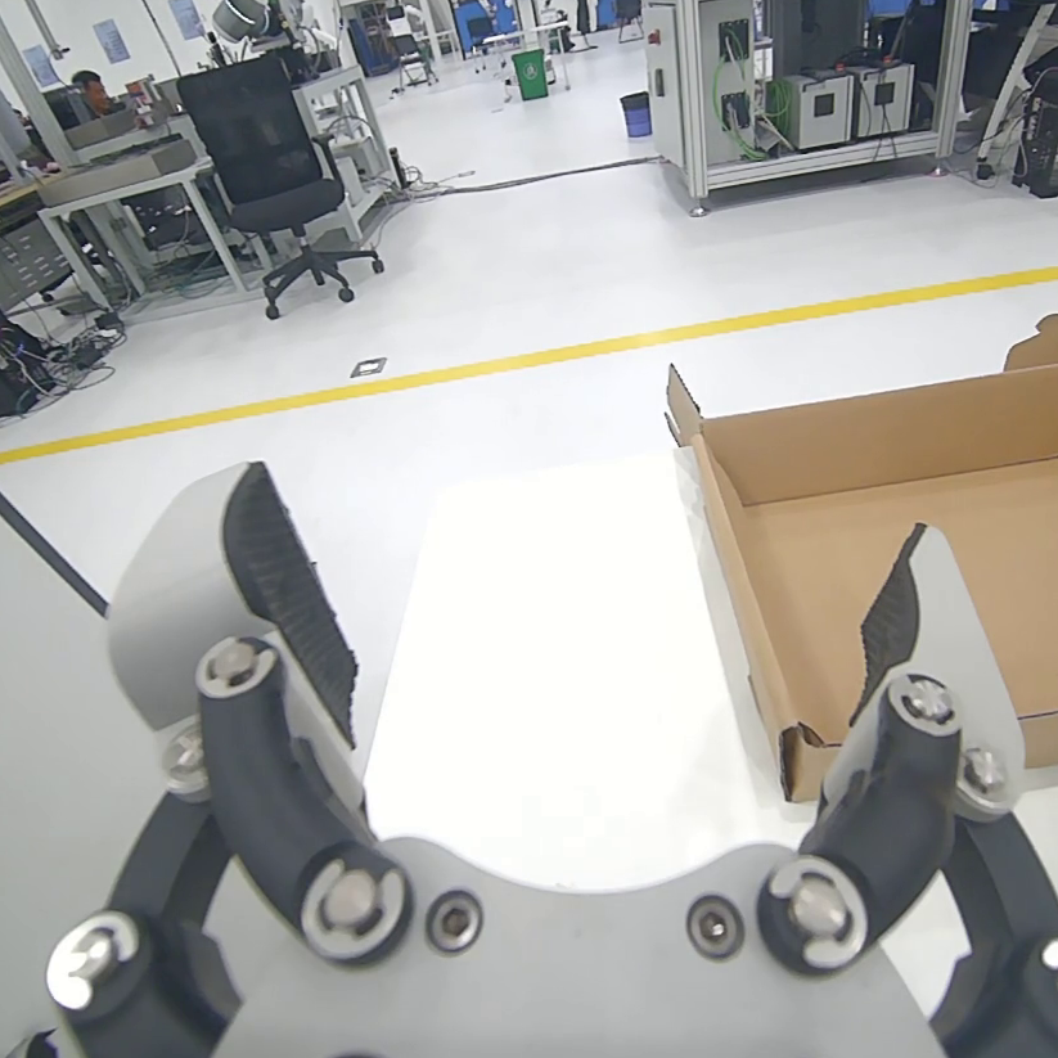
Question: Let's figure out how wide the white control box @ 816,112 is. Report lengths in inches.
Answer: 13.0 in

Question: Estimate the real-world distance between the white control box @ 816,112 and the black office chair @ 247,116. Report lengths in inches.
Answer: 102.6 in

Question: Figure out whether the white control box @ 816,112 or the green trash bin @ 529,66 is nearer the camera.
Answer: The white control box

